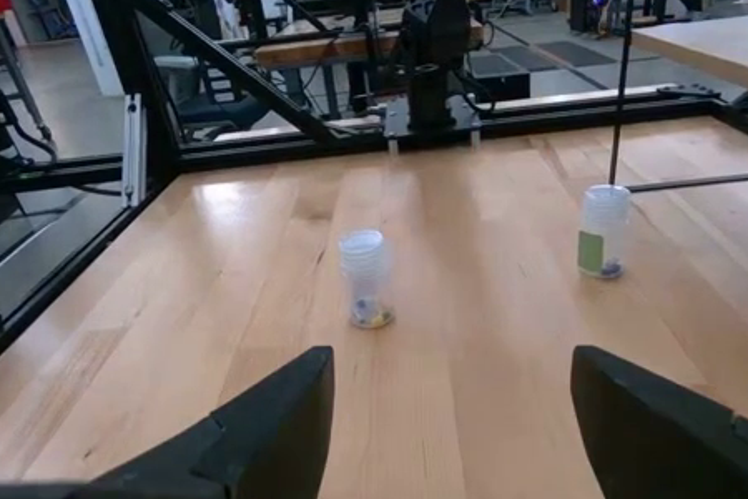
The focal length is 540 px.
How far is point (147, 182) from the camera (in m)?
0.688
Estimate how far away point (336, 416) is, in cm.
30.2
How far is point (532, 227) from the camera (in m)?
0.483
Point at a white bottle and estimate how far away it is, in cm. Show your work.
Location: (607, 198)
Endpoints: (598, 277), (608, 184)
Size in the image = √((608 - 598)² + (277 - 184)²) = 94 px
Physical size ≈ 6.6 cm
Distance = focal length × physical size / size in the image = 540 × 6.6 / 94 = 37.9 cm
